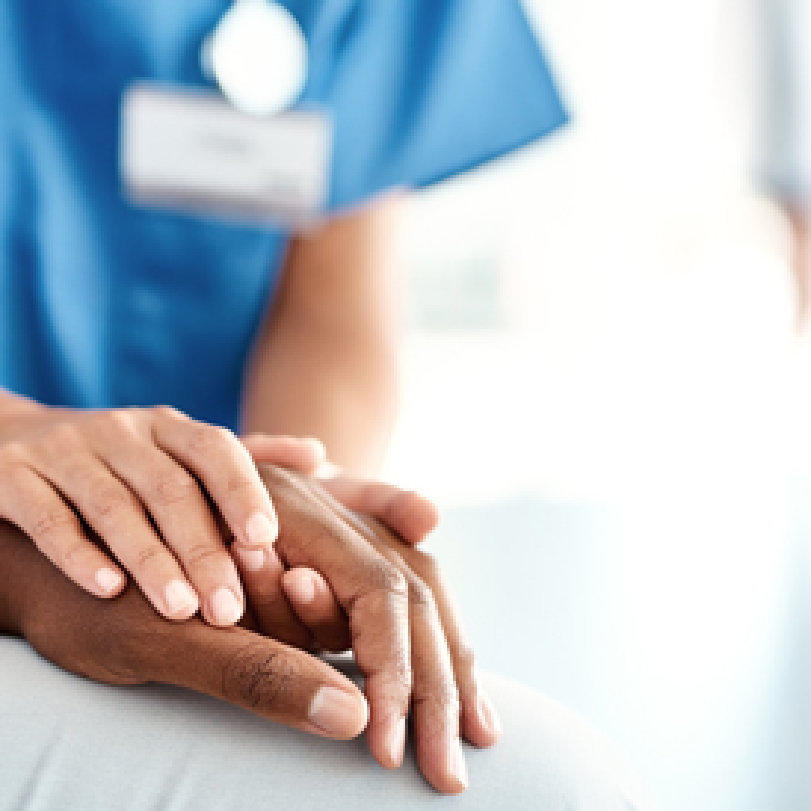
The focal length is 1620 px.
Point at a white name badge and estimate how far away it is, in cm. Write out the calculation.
Position in the image: (223, 158)
Edge pixels: (122, 134), (327, 179)
Size in pixels = sqrt((327 - 122)**2 + (179 - 134)**2) = 210 px
Physical size ~ 8.0 cm
Depth = focal length * physical size / size in pixels = 1620 * 8.0 / 210 = 61.7 cm
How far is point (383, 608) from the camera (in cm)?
36.5
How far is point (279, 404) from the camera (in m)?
0.617
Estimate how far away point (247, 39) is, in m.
0.603
